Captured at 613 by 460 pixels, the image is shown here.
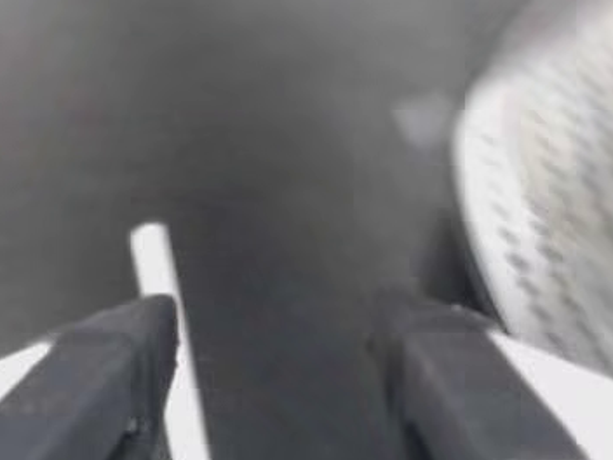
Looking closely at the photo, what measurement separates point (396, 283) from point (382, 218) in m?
0.03

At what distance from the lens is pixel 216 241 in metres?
0.39

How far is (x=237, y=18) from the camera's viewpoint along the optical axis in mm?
453

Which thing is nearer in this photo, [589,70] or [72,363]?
[72,363]

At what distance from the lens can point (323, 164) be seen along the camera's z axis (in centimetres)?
40.5

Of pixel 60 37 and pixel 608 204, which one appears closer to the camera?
pixel 608 204

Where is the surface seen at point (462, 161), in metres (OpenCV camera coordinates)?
(0.049, -0.022, 0.359)

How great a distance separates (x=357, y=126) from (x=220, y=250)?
70mm

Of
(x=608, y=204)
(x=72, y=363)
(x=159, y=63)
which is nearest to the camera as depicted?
(x=72, y=363)

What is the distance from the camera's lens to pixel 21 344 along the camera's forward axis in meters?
0.38

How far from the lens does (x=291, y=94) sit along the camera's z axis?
42.7cm

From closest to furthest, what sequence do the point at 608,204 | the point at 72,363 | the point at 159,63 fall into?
the point at 72,363 → the point at 608,204 → the point at 159,63

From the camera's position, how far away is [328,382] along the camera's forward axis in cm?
35.3

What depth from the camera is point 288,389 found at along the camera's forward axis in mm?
354

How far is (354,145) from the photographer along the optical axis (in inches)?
16.08

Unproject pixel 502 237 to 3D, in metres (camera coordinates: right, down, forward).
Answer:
(0.058, 0.003, 0.336)

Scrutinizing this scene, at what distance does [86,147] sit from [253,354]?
4.66 inches

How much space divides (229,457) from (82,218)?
0.12 meters

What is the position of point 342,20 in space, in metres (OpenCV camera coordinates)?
(0.014, -0.082, 0.443)

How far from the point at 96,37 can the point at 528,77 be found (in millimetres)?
183

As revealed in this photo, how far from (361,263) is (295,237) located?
2.6cm

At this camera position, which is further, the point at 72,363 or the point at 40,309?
the point at 40,309

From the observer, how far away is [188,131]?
42.4 cm
